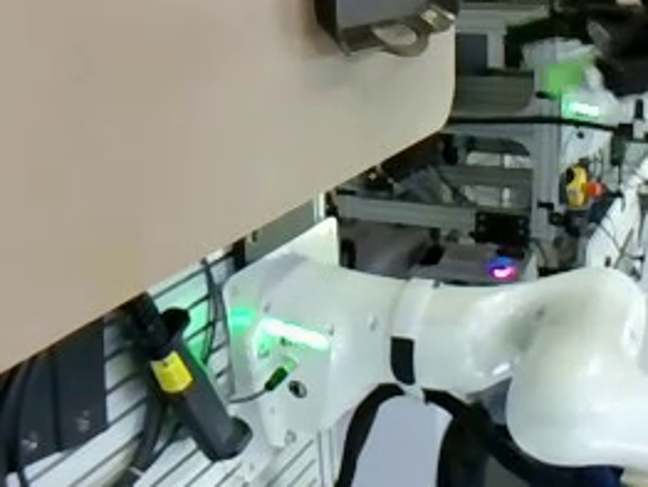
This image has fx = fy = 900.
### I want to know how far the point at (23, 186) is from the camera.
a. 78.0cm b. 50.9cm
b. 50.9cm

### What distance separates the point at (337, 300) from the camera?
a. 202.5cm b. 894.6cm c. 425.7cm d. 96.4cm
d. 96.4cm

### Quick one: depth of the point at (325, 406)?
a. 978.6cm b. 101.6cm c. 460.0cm d. 216.2cm
b. 101.6cm

